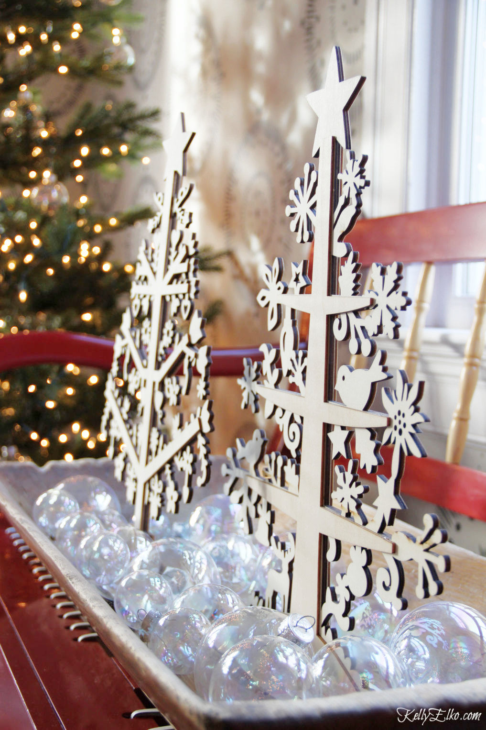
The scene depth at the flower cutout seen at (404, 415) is 0.615 m.
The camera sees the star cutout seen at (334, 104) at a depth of 0.690 m.
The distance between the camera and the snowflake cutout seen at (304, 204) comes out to 0.715 m.
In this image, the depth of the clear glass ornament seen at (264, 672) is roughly 0.543 m.
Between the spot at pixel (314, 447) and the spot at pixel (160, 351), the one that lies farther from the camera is the spot at pixel (160, 351).
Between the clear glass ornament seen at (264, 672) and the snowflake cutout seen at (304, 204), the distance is 0.327 m.
